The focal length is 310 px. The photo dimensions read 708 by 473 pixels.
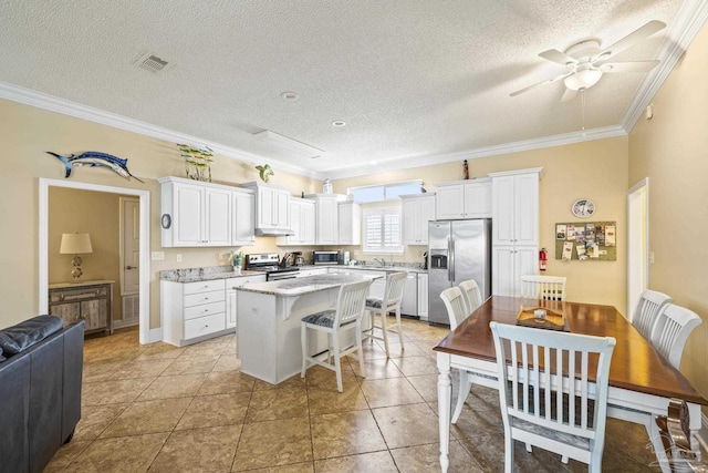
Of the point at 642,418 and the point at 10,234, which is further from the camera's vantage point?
the point at 10,234

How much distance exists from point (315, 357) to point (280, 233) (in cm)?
273

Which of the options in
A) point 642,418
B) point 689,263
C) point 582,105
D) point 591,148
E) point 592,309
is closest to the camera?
point 642,418

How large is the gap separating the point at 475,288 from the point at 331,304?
1627 millimetres

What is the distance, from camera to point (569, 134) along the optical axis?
4480 mm

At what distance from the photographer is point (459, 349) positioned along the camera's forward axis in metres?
1.75

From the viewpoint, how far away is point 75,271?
15.4 feet

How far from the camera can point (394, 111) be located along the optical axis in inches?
146

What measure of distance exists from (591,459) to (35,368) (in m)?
2.79

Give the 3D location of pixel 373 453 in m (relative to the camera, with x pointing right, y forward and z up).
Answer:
(0.13, 2.04, -1.44)

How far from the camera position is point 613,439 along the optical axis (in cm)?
217

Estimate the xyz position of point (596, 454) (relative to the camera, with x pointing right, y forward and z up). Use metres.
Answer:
(1.11, 1.41, -0.99)

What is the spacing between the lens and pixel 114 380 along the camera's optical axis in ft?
10.2

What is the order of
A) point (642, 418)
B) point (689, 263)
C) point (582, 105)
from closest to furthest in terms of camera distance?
point (642, 418), point (689, 263), point (582, 105)

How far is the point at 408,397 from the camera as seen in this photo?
277 cm

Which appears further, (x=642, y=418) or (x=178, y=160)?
(x=178, y=160)

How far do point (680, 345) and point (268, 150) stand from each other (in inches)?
206

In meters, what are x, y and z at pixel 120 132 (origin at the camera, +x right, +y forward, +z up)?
(-3.01, 3.96, 1.34)

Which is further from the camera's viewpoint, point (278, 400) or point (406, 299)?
point (406, 299)

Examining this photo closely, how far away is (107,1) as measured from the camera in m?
2.02

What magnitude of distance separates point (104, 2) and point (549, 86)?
149 inches

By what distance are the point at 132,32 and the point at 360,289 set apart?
2.80 metres

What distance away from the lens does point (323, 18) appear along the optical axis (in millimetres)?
2178
